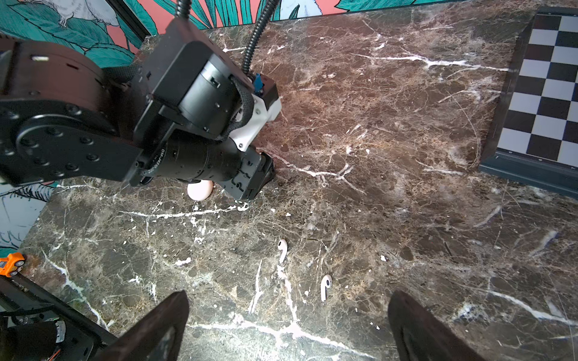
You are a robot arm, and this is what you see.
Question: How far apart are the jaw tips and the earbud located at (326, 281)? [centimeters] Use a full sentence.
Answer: The straight-line distance between the gripper tips and the earbud located at (326, 281) is 20.7 cm.

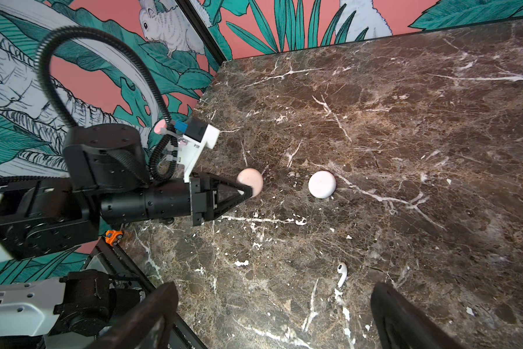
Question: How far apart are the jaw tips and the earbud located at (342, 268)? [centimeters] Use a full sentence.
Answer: The straight-line distance between the gripper tips and the earbud located at (342, 268) is 23.0 cm.

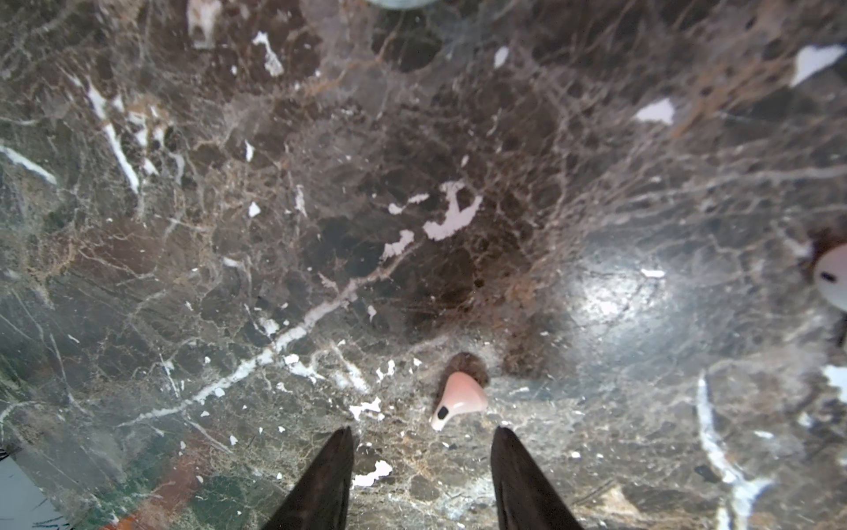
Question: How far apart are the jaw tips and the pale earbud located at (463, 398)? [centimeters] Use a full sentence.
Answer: The straight-line distance between the gripper tips and the pale earbud located at (463, 398) is 2.3 cm.

